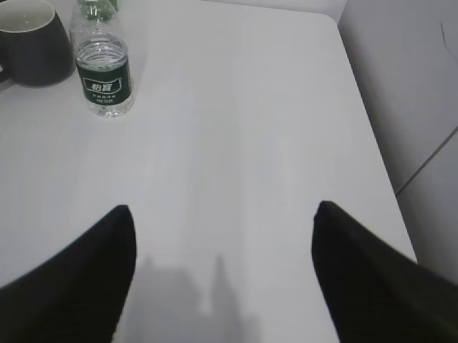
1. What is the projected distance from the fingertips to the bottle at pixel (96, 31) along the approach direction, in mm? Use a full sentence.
To be level with the bottle at pixel (96, 31), the gripper must still advance 289 mm.
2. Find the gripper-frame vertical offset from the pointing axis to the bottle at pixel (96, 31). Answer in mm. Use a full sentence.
The up/down move of the end effector in its own frame that lines it up with the bottle at pixel (96, 31) is 42 mm up.
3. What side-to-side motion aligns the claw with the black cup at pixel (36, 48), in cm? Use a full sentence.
Lining my fingers up with the black cup at pixel (36, 48) takes a sideways move of 22.0 cm left.
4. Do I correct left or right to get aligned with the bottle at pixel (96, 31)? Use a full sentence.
Relative to my fingers, the bottle at pixel (96, 31) is on my left.
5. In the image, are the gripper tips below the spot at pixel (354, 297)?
No.
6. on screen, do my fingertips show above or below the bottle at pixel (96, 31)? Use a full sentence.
The fingertips appear below the bottle at pixel (96, 31) in the image.
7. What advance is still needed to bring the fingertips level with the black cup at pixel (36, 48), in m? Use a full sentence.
Depth-wise, along the approach, the black cup at pixel (36, 48) lies in front of the fingers by 0.343 m.
